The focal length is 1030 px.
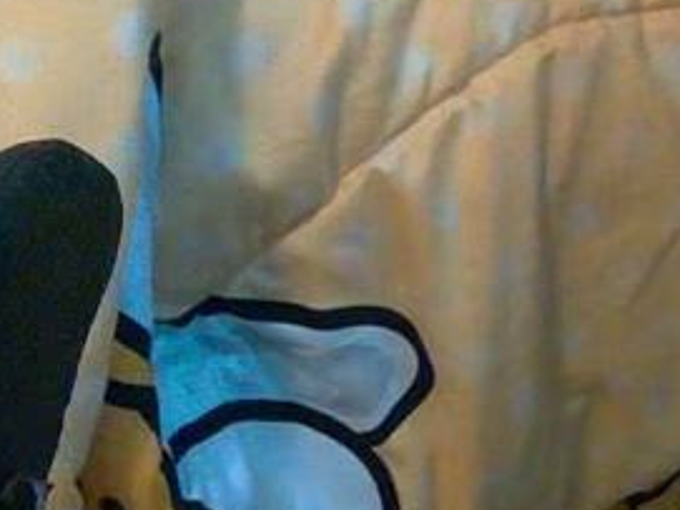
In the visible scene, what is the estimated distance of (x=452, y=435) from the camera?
0.984 feet

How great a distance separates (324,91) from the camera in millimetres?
252

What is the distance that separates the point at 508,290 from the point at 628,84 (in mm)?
64

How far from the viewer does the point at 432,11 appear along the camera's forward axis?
25.6 cm

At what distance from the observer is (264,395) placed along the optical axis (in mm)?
288

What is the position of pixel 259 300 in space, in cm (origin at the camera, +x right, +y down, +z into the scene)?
(-2.1, 1.2, 27.7)

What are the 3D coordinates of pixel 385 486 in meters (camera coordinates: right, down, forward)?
(0.013, 0.065, 0.302)

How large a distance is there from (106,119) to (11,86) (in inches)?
0.84

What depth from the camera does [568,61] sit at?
26.3cm

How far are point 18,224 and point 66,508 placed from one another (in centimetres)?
16.6

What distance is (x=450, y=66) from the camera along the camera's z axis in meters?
0.26

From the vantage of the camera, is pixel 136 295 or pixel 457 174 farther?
pixel 457 174

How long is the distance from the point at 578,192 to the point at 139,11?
0.411 ft

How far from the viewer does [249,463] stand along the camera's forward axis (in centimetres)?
28.0

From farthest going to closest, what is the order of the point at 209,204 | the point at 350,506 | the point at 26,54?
1. the point at 350,506
2. the point at 209,204
3. the point at 26,54

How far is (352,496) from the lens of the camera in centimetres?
29.8

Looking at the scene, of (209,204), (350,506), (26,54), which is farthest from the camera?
(350,506)

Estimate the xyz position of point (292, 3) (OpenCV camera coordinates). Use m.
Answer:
(-0.012, -0.062, 0.248)

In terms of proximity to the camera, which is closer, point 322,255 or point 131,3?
point 131,3

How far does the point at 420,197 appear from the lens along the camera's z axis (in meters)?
0.27

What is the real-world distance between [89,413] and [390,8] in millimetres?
119

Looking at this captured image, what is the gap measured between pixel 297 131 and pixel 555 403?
4.56 inches

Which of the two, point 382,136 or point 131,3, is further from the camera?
point 382,136
